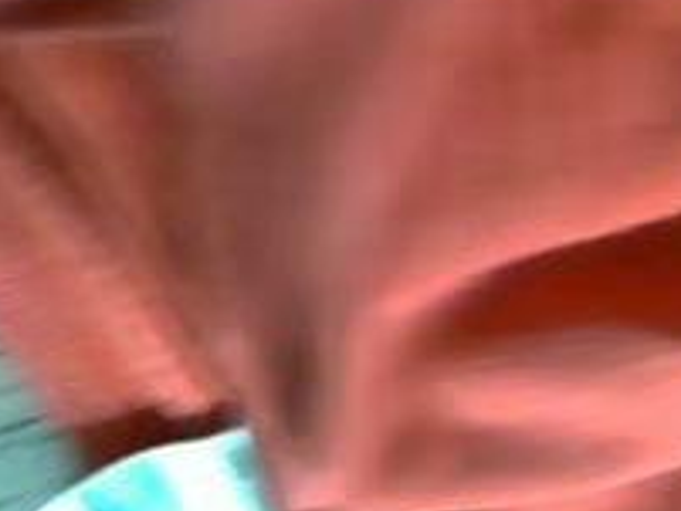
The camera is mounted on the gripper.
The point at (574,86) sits 10.2 centimetres from the camera.
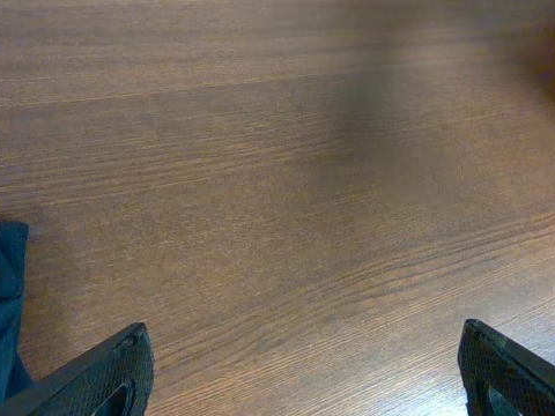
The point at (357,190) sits 40.4 centimetres from the camera.
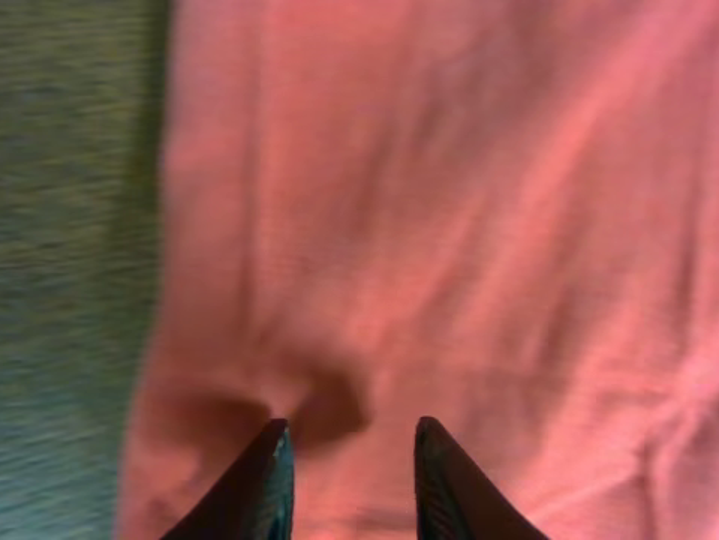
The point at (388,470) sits 11.5 centimetres from the camera.
